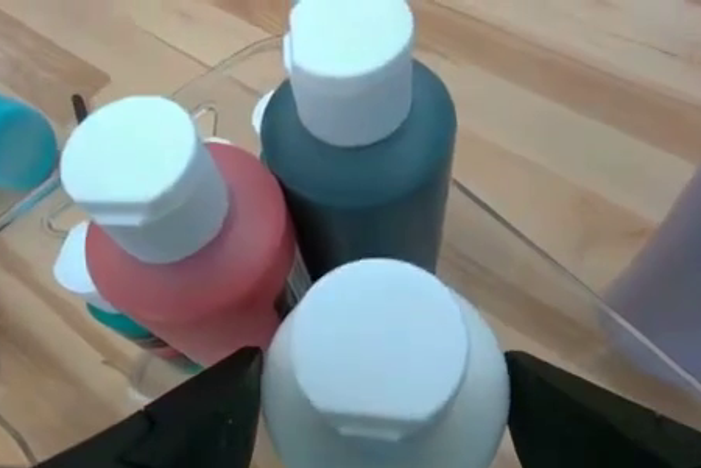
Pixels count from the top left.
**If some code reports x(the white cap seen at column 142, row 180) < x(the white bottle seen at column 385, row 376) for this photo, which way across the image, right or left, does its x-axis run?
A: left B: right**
B

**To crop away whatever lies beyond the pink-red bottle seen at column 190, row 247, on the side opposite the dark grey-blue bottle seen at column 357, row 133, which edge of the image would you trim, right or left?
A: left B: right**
A

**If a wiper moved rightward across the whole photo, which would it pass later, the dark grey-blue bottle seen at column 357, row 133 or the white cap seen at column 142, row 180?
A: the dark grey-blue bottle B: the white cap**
A

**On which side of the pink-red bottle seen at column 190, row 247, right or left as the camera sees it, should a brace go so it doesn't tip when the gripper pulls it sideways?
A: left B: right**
B

